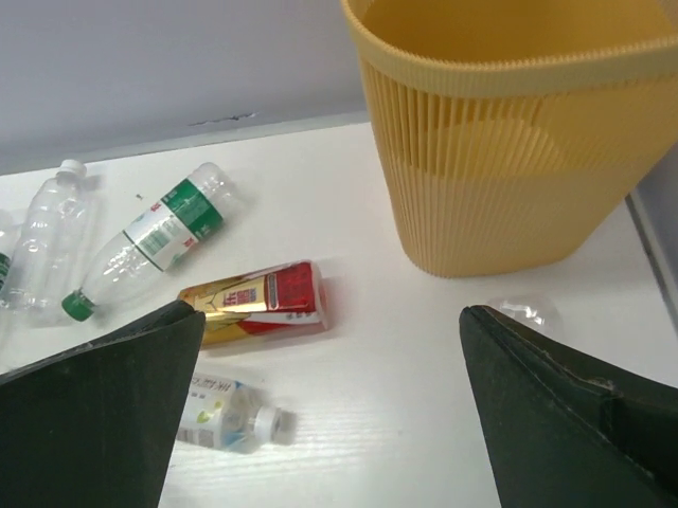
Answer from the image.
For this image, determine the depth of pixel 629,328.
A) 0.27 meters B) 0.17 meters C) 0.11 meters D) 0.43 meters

D) 0.43 meters

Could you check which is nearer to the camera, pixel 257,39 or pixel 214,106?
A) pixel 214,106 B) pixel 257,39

B) pixel 257,39

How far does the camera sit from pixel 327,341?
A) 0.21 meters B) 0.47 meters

B) 0.47 meters

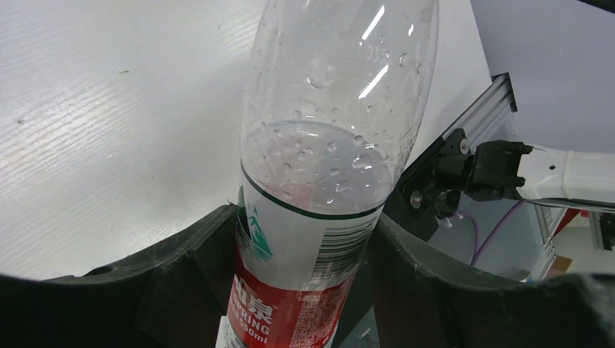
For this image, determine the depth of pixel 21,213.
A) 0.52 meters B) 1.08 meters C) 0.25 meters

C) 0.25 meters

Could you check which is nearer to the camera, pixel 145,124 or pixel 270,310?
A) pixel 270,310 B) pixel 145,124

A) pixel 270,310

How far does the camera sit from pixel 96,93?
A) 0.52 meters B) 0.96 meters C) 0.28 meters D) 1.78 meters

C) 0.28 meters

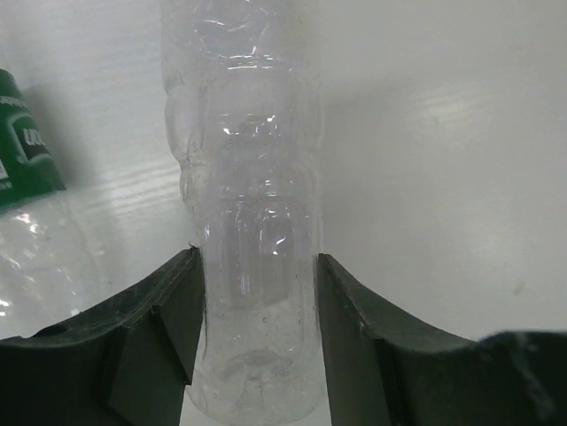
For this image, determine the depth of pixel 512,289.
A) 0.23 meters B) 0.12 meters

A) 0.23 meters

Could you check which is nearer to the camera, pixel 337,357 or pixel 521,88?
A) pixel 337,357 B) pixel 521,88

A) pixel 337,357

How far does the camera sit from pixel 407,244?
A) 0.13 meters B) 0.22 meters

B) 0.22 meters

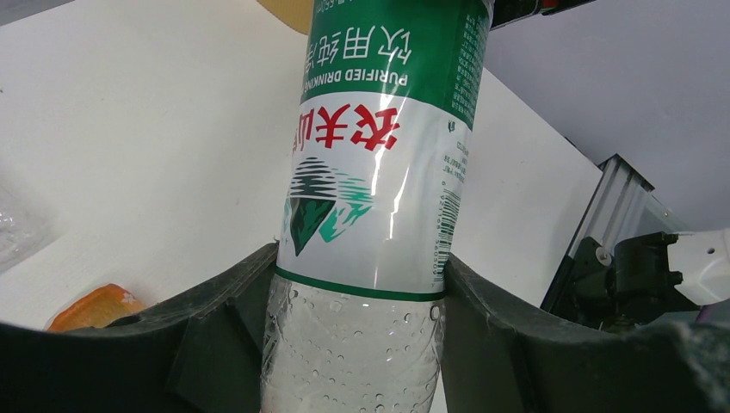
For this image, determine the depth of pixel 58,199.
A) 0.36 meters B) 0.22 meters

A) 0.36 meters

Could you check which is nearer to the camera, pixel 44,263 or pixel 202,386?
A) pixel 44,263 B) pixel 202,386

B) pixel 202,386

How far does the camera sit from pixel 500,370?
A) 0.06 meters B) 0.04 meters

A) 0.06 meters

